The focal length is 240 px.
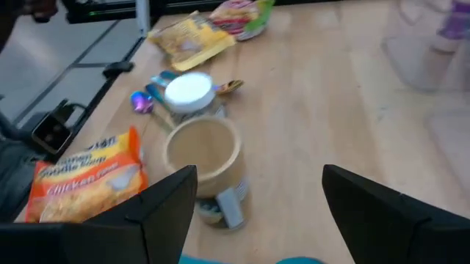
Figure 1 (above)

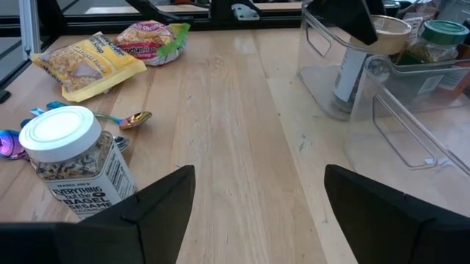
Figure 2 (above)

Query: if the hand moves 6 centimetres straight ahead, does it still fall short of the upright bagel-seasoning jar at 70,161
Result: nope
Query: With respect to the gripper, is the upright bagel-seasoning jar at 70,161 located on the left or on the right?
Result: left
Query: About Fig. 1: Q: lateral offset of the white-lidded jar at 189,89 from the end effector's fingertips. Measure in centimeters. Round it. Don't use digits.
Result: five centimetres left
